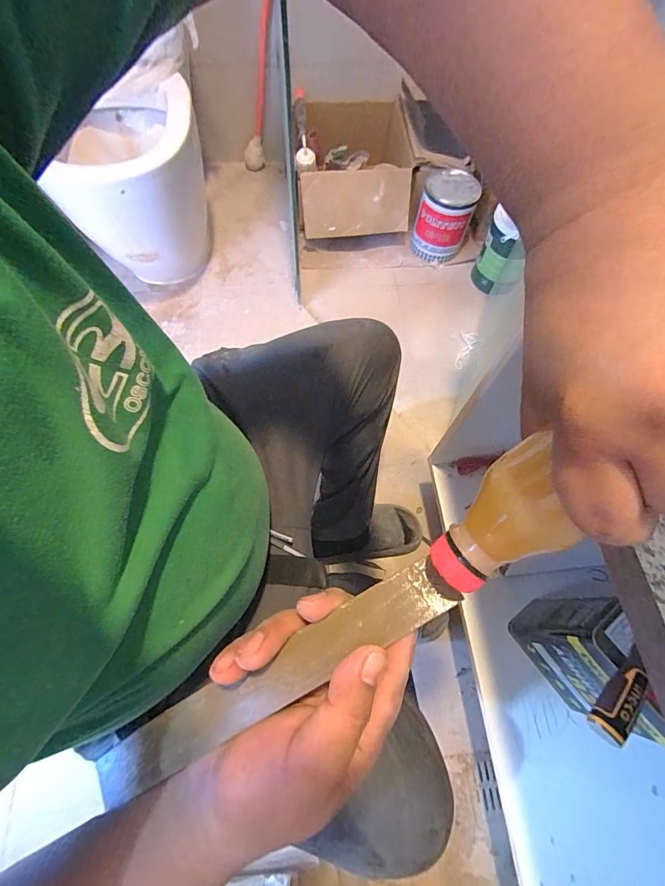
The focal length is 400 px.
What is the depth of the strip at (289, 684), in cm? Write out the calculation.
Opposite edges: (99, 784), (439, 582)
Real size ~ 21.6 cm
Size in the image = sqrt((439 - 99)**2 + (784 - 582)**2) = 395 px
Depth = focal length * real size / size in the image = 400 * 21.6 / 395 = 21.9 cm
